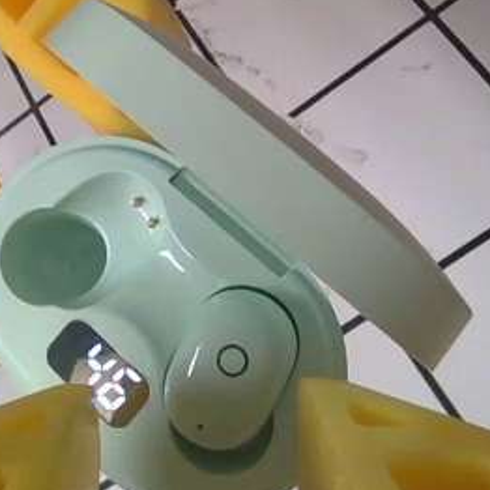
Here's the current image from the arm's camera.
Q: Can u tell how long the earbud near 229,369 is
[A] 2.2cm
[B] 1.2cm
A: A
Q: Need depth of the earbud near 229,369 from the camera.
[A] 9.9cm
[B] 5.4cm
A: A
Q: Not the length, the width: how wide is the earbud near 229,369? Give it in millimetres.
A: 15mm
